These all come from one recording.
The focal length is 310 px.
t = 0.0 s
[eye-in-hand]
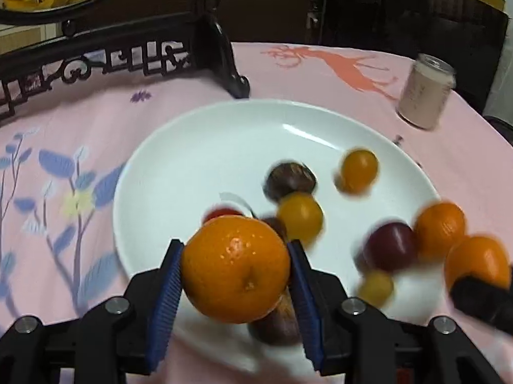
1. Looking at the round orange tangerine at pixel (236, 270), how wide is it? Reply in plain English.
Edge to edge, the round orange tangerine at pixel (236, 270) spans 38 millimeters.
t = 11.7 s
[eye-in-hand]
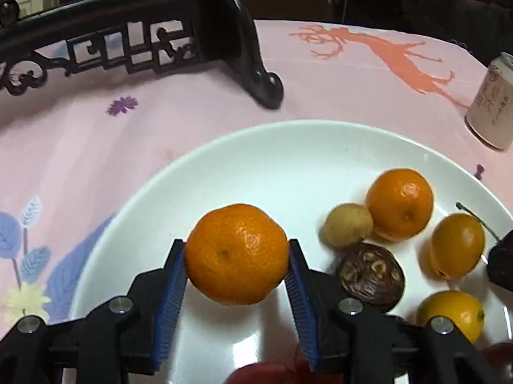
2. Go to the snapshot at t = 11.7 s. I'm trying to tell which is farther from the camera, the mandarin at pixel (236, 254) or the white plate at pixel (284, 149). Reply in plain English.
Of the two, the mandarin at pixel (236, 254) and the white plate at pixel (284, 149), the farther is the white plate.
